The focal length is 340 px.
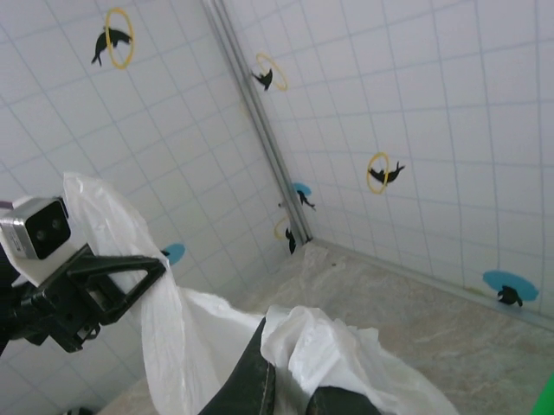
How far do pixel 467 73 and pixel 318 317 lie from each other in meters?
0.518

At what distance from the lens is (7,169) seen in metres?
0.616

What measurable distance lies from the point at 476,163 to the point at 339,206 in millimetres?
380

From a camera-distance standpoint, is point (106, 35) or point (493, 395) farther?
point (106, 35)

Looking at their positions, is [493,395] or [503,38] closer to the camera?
[503,38]

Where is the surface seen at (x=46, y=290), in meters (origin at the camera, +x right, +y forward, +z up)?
(-0.190, 0.272, -0.067)

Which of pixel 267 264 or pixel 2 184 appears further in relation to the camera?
pixel 267 264

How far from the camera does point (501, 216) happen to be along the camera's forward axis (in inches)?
21.91

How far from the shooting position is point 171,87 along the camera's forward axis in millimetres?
772

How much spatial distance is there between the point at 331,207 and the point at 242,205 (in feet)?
0.799

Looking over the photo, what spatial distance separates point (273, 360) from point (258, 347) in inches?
0.39

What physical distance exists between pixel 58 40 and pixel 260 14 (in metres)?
0.398

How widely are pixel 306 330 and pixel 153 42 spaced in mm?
811

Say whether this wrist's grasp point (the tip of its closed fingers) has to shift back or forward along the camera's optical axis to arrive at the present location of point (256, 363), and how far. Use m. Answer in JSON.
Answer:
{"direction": "back", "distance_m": 0.028}

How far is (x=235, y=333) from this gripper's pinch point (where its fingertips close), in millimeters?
208

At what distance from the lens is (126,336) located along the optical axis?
799mm

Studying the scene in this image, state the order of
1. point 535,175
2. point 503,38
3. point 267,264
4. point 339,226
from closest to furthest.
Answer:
point 503,38
point 535,175
point 339,226
point 267,264

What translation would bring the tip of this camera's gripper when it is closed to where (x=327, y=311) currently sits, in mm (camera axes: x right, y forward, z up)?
(104, 661, -197)

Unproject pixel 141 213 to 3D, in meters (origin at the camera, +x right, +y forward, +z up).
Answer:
(-0.319, 0.776, -0.012)

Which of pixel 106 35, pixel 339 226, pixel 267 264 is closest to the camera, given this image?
pixel 106 35

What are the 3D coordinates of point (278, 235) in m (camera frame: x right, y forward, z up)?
(-0.006, 1.032, -0.084)

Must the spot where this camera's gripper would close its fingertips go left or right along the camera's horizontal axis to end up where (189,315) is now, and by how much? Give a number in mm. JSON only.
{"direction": "left", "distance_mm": 82}

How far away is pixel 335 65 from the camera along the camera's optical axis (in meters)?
0.645

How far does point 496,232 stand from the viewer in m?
0.579

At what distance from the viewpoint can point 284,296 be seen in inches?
33.50

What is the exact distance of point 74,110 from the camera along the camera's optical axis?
26.16 inches

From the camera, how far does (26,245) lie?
0.276m
